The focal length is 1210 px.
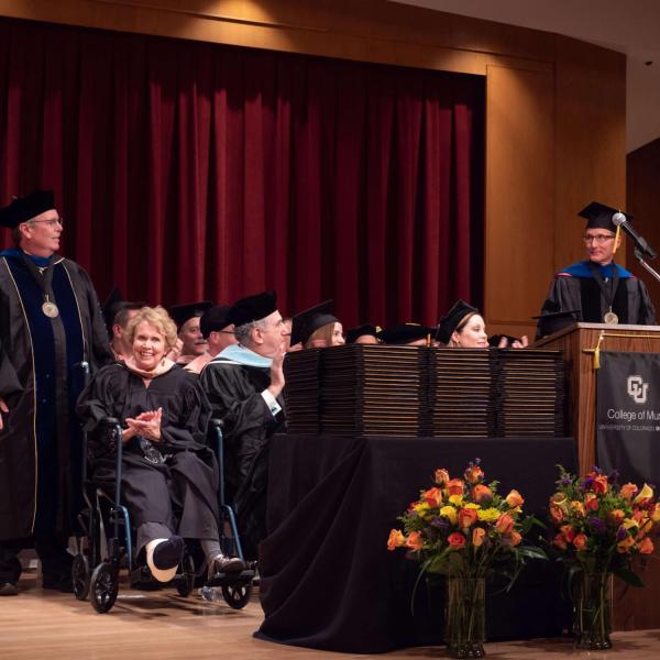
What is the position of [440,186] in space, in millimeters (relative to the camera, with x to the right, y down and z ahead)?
(917, -1191, 10062)

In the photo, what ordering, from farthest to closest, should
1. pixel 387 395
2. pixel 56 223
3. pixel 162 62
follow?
pixel 162 62, pixel 56 223, pixel 387 395

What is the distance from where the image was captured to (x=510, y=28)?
10180 millimetres

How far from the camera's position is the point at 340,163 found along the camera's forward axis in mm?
9727

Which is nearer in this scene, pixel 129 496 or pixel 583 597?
pixel 583 597

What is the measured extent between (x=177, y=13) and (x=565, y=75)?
3.40 metres

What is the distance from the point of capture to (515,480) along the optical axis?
13.8 ft

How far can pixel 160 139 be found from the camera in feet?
29.4

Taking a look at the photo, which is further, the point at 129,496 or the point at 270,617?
the point at 129,496

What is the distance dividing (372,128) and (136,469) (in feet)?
17.1

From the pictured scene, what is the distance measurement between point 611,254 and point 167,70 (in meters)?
3.86

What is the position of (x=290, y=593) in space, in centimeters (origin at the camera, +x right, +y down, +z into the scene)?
(-14, 92, 423)

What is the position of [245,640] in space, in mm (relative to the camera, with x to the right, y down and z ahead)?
(-292, 1077, 4203)

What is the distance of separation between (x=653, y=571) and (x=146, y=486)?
2.12 m

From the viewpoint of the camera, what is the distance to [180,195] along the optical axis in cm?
903

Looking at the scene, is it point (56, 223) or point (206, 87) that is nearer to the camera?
point (56, 223)

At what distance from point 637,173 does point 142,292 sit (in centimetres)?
747

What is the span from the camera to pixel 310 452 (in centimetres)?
436

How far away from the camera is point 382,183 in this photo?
9836 mm

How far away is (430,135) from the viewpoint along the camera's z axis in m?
10.0

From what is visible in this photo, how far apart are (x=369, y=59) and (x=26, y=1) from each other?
2705 mm

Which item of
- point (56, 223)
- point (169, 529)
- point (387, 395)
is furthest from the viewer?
point (56, 223)

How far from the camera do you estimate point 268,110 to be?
9.43 meters
